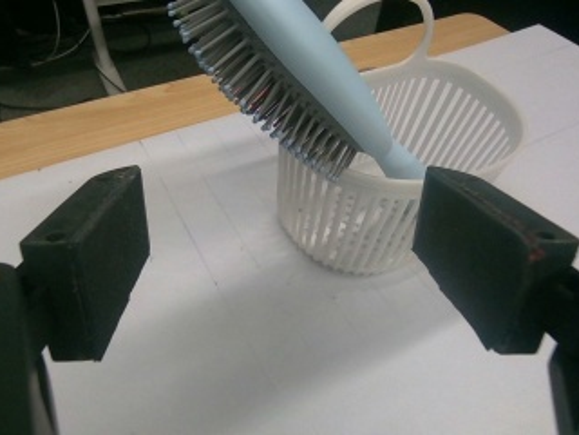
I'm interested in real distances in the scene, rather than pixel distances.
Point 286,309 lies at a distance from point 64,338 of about eighteen centimetres.
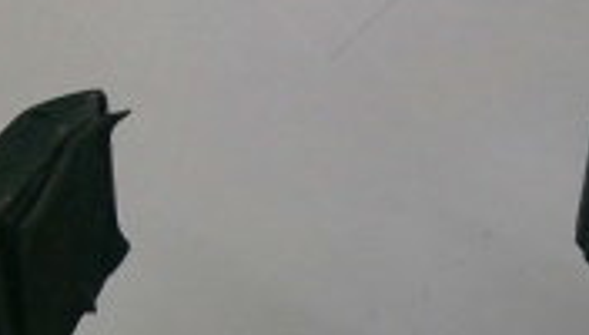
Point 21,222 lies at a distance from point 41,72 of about twenty centimetres.
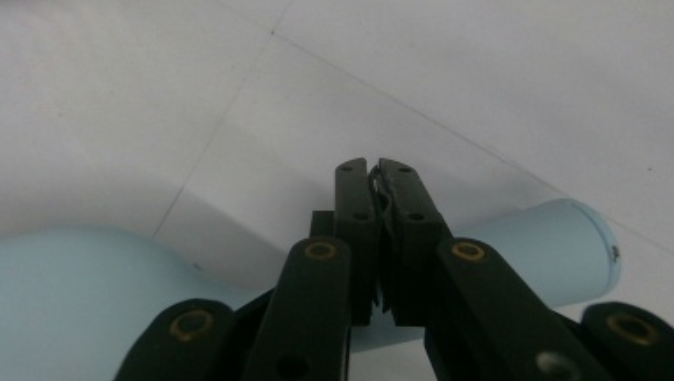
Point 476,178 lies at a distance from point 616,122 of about six centimetres.
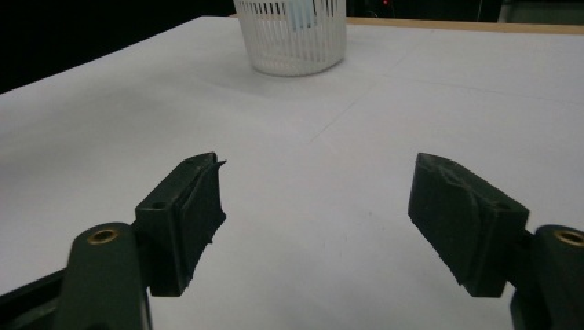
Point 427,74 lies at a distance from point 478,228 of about twenty-seven centimetres.
